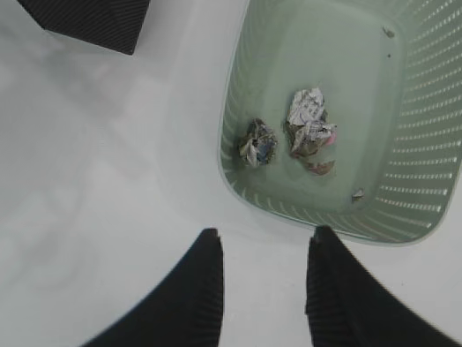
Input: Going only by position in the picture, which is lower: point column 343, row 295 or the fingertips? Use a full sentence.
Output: In the picture, point column 343, row 295 appears lower than the fingertips.
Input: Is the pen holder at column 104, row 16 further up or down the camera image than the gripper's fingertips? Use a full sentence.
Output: In the camera image, the pen holder at column 104, row 16 appears further up.
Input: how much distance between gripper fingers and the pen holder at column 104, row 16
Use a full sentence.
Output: The distance from the fingertips to the pen holder is 0.215 m.
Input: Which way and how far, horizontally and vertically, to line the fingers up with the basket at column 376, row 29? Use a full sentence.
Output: The alignment correction needed for the basket at column 376, row 29 in the gripper's frame is 0.104 m right and 0.012 m up.
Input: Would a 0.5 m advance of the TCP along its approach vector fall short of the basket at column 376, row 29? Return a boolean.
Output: False
